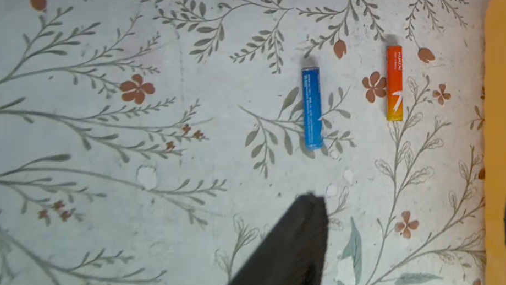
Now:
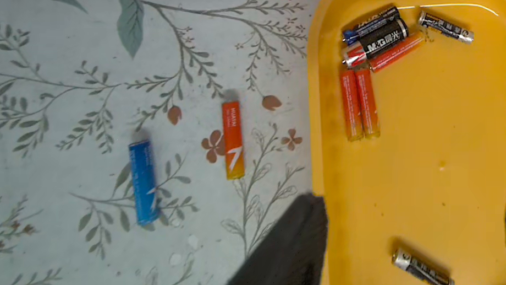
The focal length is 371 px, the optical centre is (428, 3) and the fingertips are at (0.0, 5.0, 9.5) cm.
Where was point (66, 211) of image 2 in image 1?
[235, 124]
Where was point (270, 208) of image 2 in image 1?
[419, 156]
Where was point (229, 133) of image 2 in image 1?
[393, 76]
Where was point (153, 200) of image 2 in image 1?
[321, 128]
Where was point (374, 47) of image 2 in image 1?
out of view
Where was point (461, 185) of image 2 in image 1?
out of view
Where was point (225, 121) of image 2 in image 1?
[390, 63]
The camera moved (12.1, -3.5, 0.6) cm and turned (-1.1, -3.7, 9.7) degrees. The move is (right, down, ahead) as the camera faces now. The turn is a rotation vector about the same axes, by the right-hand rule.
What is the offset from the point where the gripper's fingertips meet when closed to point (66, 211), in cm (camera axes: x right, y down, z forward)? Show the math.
Match in image 1: (235, 124)
Lens distortion: small
Without the rotation = (235, 124) rotated by (1.1, 3.7, -9.7) degrees = (287, 141)
Disparity in x = 287 − 66 = 221 px
Pixels from centre = 287 − 428 = -141 px
Depth = (focal length × move right − pixels from centre × move ahead) / disparity = (371 × 12.1 − (-141) × 0.6) / 221 = (4489.1 − (-84.6)) / 221 = 4573.7 / 221 = 20.7 cm
Right of the camera ≈ -20.2 cm
Down from the camera ≈ 11.0 cm
From the fingertips = (right, down, depth) − fingertips = (-20.2, 11.0, 20.7) − (0.0, 5.0, 9.5) = (-20.2, 6.0, 11.2) cm
Is that point where the fingertips would close? no
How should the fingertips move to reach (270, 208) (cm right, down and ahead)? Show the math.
Match in image 1: (419, 156)
Lens distortion: small
Without the rotation = (419, 156) rotated by (1.1, 3.7, -9.7) degrees = (468, 145)
Disparity in x = 468 − 270 = 198 px
Pixels from centre = 468 − 428 = 40 px
Depth = (focal length × move right − pixels from centre × move ahead) / disparity = (371 × 12.1 − 40 × 0.6) / 198 = (4489.1 − 24) / 198 = 4465.1 / 198 = 22.6 cm
Right of the camera ≈ -9.5 cm
Down from the camera ≈ 11.7 cm
From the fingertips = (right, down, depth) − fingertips = (-9.5, 11.7, 22.6) − (0.0, 5.0, 9.5) = (-9.5, 6.7, 13.1) cm
Is that point where the fingertips would close? no
